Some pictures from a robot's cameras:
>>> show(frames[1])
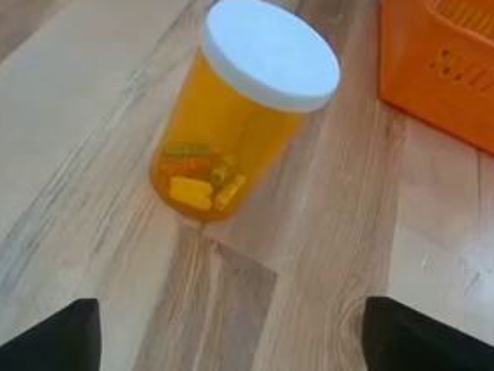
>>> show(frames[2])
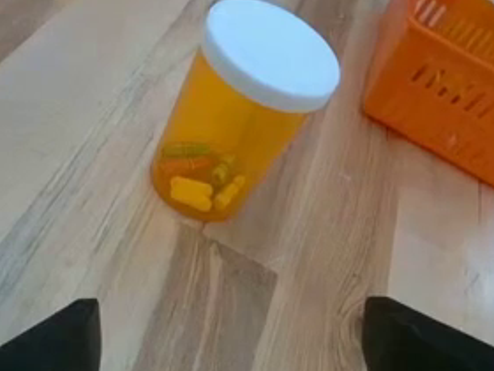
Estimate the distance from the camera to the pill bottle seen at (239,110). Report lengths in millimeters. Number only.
171
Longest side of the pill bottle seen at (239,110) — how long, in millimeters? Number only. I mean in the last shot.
77
